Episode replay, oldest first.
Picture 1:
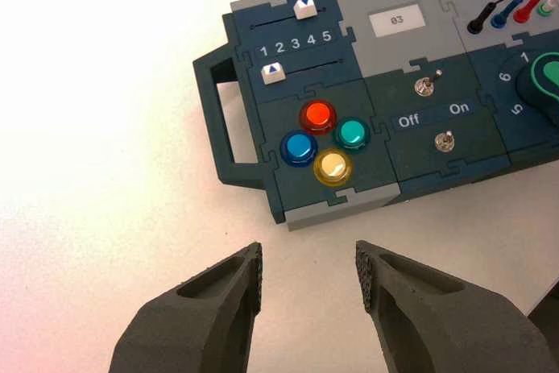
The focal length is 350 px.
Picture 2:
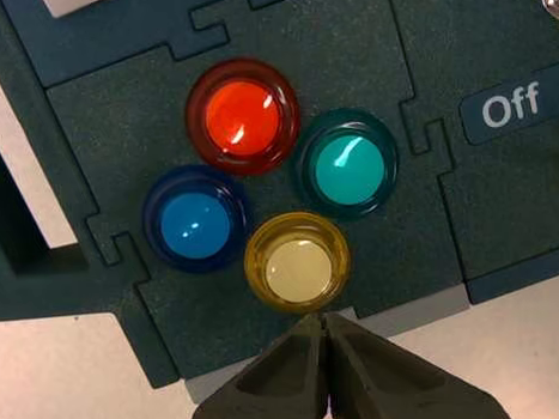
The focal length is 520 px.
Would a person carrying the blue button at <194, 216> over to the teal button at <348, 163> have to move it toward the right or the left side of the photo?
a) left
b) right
b) right
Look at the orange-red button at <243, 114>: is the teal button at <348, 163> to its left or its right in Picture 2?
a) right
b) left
a) right
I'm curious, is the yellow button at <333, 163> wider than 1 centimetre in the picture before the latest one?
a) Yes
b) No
a) Yes
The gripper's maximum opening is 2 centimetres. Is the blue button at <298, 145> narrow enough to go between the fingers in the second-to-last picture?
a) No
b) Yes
a) No
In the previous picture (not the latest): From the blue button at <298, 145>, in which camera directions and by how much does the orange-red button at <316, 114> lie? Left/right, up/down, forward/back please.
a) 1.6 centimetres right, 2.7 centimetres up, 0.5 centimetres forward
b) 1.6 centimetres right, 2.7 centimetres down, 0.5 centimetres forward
a) 1.6 centimetres right, 2.7 centimetres up, 0.5 centimetres forward
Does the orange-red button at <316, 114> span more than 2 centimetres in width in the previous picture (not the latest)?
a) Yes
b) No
a) Yes
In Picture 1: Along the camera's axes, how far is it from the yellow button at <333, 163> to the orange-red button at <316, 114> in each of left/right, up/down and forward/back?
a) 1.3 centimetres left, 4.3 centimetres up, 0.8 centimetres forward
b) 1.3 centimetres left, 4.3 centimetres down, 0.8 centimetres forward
a) 1.3 centimetres left, 4.3 centimetres up, 0.8 centimetres forward
